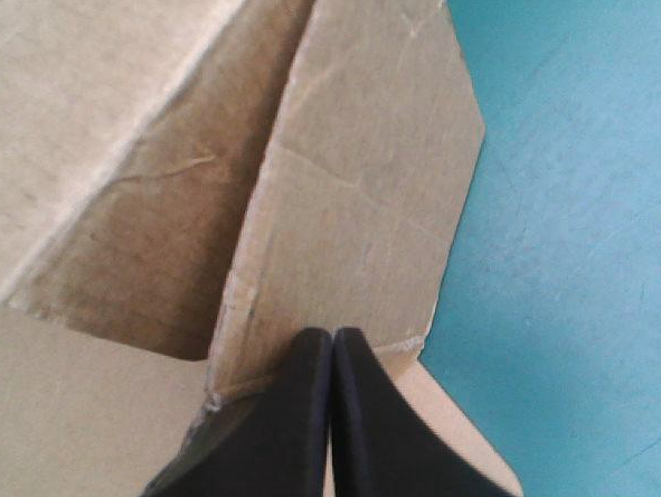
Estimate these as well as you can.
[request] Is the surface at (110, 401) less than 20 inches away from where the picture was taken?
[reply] yes
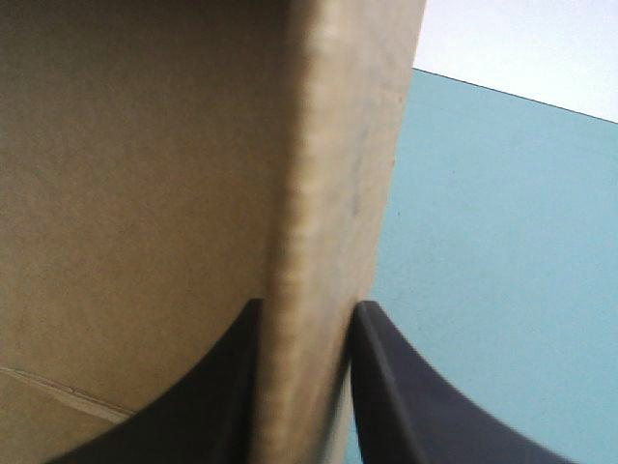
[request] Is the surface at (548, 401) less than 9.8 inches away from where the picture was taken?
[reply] no
